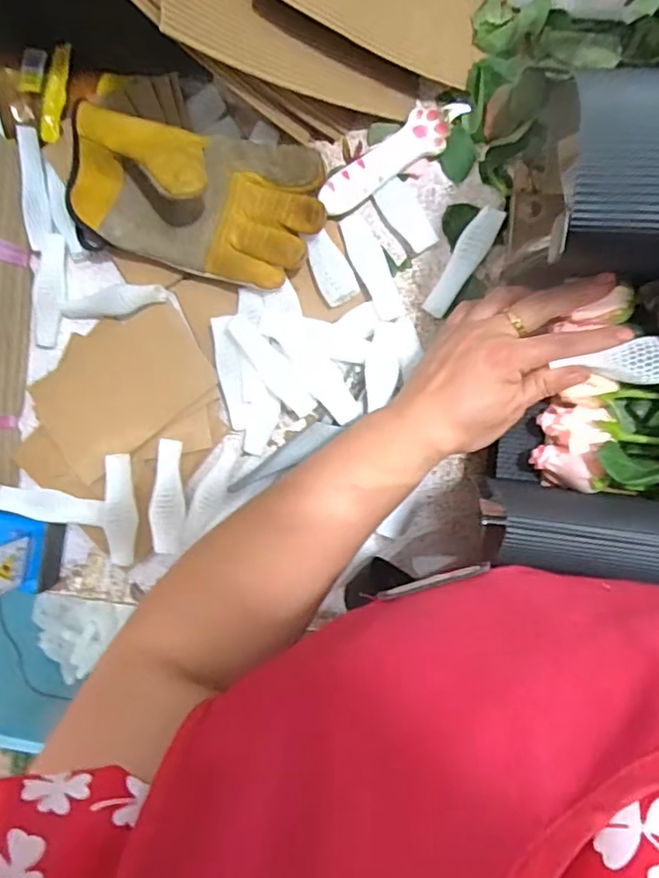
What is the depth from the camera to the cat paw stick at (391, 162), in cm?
45.1
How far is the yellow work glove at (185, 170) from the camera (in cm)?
43.9
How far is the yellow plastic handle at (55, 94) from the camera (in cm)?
47.4
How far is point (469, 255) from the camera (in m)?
0.45
